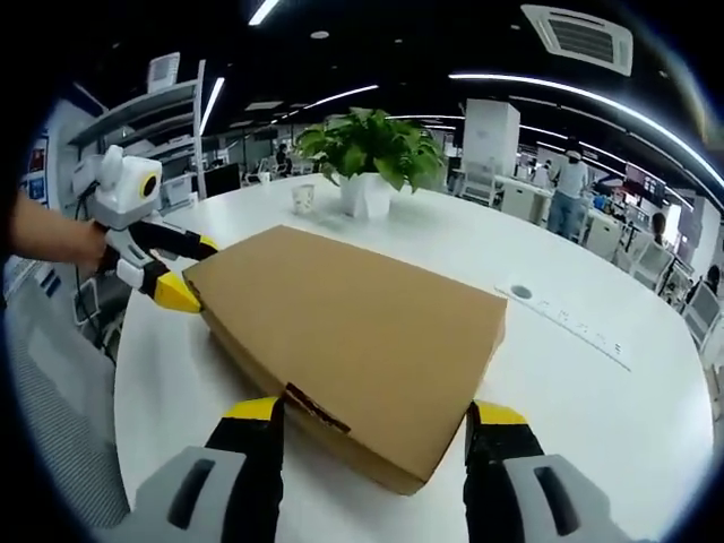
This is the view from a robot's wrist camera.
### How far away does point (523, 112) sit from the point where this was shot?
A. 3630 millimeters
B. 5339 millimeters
A.

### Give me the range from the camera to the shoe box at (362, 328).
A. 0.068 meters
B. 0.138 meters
B.

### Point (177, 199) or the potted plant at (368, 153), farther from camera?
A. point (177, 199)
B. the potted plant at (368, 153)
A.

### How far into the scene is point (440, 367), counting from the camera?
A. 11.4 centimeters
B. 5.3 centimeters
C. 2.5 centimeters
A.

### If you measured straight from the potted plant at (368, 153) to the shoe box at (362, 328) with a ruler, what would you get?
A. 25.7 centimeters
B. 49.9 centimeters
B.

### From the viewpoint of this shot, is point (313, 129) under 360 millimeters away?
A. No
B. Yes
A.

